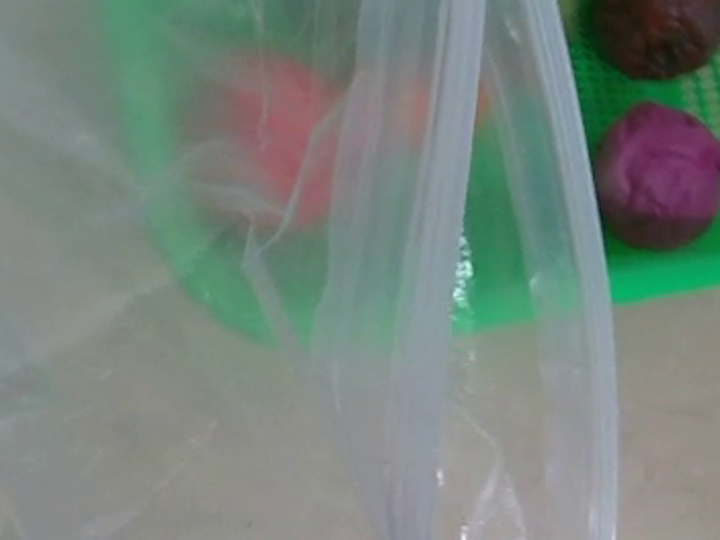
Compare the depth of point (569,17) and point (83,128). Which is farther? Answer: Point (569,17) is the more distant one.
Compare the depth of point (712,528) and point (269,179). Which is farther? Answer: Point (712,528) is the more distant one.
Judge whether point (536,530) lies more than 200 mm away from the camera. Yes or no? Answer: Yes
Compute the depth of point (329,460) in camera coordinates. [mm] Answer: 354 mm from the camera.
